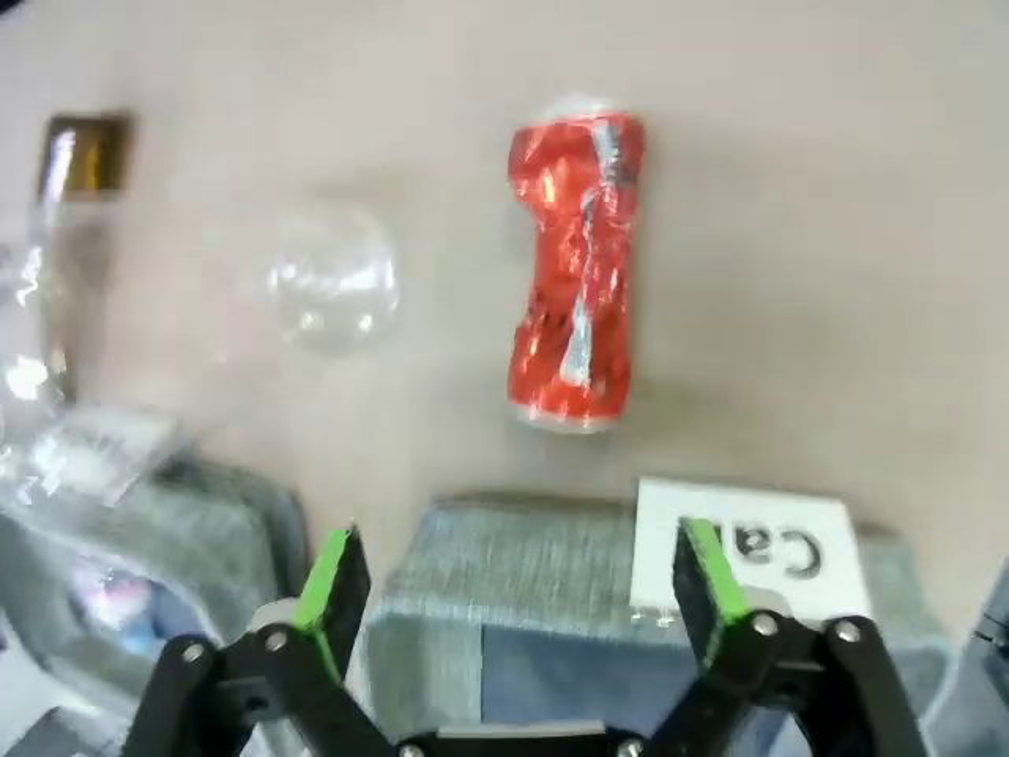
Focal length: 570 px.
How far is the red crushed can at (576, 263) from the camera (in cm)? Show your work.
Real size ~ 12.2 cm
Edge pixels: (576, 115), (576, 431)
Size in pixels = 431 - 115 = 316 px
Depth = focal length * real size / size in pixels = 570 * 12.2 / 316 = 22.0 cm
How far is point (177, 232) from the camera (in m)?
0.295
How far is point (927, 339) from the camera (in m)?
0.228
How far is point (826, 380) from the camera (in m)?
0.245
